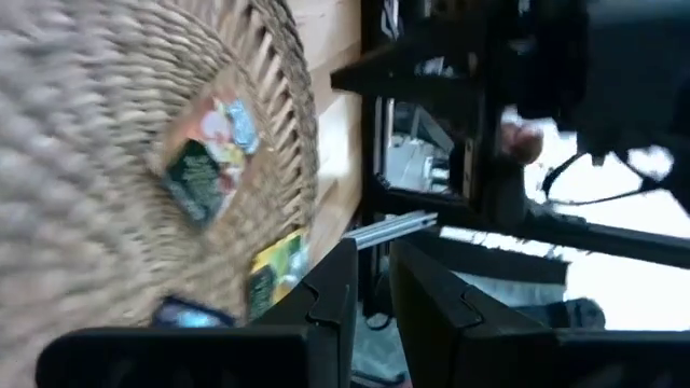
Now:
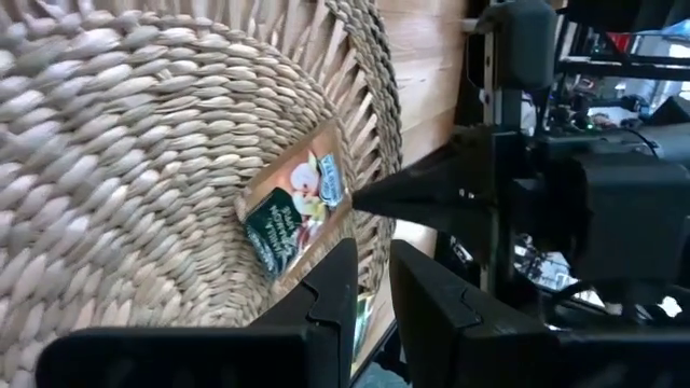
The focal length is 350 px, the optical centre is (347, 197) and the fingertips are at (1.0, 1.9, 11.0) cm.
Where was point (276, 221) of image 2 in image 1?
[196, 172]
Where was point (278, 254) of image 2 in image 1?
[204, 203]
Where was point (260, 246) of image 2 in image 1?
[183, 197]
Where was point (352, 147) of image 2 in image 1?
[259, 90]
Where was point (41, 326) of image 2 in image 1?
out of view
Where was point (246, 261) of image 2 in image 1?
[173, 214]
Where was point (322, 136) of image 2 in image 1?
[227, 82]
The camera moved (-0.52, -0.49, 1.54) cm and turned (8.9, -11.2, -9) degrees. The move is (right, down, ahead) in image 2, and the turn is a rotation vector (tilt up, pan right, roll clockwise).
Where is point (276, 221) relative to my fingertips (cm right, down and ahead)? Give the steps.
In image 1: (196, 172)
Lens distortion: small, but the point shifts too little to triangulate reliably
Estimated depth: about 15.9 cm
Right of the camera = (x - centre x) * depth / focal length = (276 - 347) * 15.9 / 350 = -3.2 cm
Down from the camera = (y - centre y) * depth / focal length = (221 - 197) * 15.9 / 350 = 1.1 cm
From the fingertips = (right, down, depth) - fingertips = (-3.2, 1.1, 15.9) - (1.0, 1.9, 11.0) = (-4.2, -0.8, 4.9) cm
Between the fingers? no
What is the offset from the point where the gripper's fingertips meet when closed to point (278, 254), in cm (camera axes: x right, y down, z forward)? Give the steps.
In image 1: (204, 203)
Lens distortion: small
With the camera's turn undone = (204, 203) rotated by (-8.9, 11.2, 9) degrees = (274, 240)
Shift in y = 240 - 254 = -14 px
Pixels from centre = 240 - 197 = 43 px
Depth = (focal length * move down - pixels from centre * move ahead) / shift = (350 * (-0.49) - 43 * 1.54) / (-14) = (-171.5 - 66.22) / (-14) = -237.72 / (-14) = 17.0 cm
Right of the camera = (x - centre x) * depth / focal length = (278 - 347) * 17.0 / 350 = -3.4 cm
Down from the camera = (y - centre y) * depth / focal length = (254 - 197) * 17.0 / 350 = 2.8 cm
From the fingertips = (right, down, depth) - fingertips = (-3.4, 2.8, 17.0) - (1.0, 1.9, 11.0) = (-4.4, 0.9, 6.0) cm
Between the fingers? no
